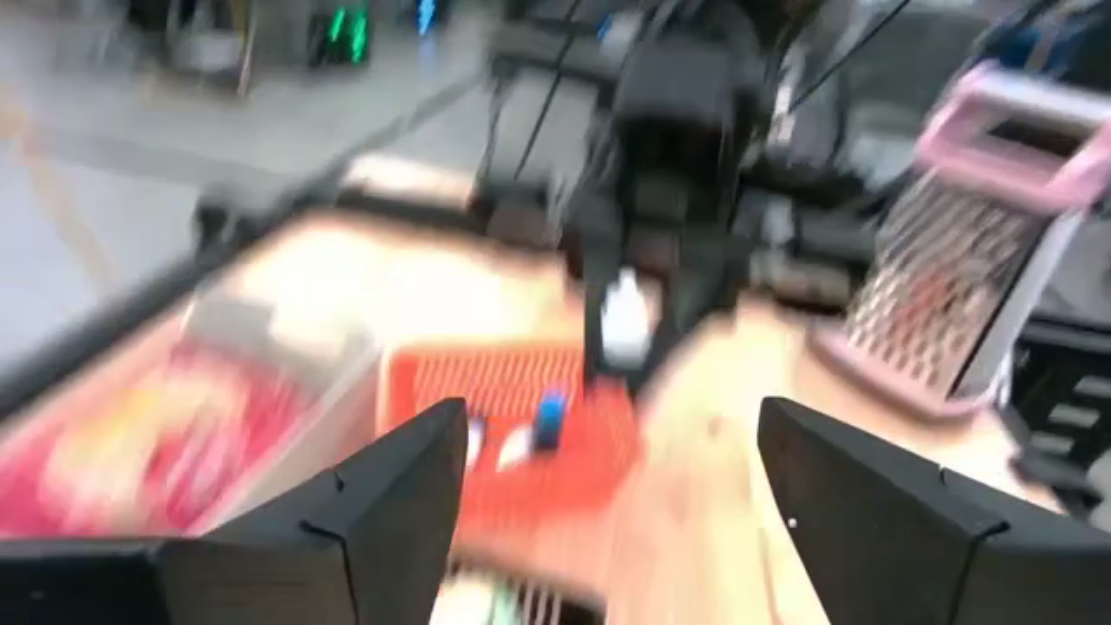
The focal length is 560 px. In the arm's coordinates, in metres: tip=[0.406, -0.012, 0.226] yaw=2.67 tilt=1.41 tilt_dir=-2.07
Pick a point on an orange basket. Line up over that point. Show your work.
Orange basket: pixel (504, 417)
Going straight down, the gripper lands: below the picture
Gap right in the picture ≈ -0.028 m
Gap up in the picture ≈ 0.239 m
Picture right, in the arm's axes = (cos(yaw), sin(yaw)) = (cos(2.67), sin(2.67)) = (-0.891, 0.454)
Picture up, in the arm's axes = (-sin(yaw), cos(yaw)) = (-0.454, -0.891)
Move = gap right * picture right + gap up * picture up = -0.028 * (-0.891, 0.454) + 0.239 * (-0.454, -0.891) = (-0.084, -0.226) m
Target = tip + move = (0.406, -0.012) + (-0.084, -0.226) = (0.322, -0.238) m
Distance to move = sqrt((-0.084)^2 + (-0.226)^2) = 0.241 m
Lined up before moving (within 0.02 m)? 0.241 >= 0.02, so no
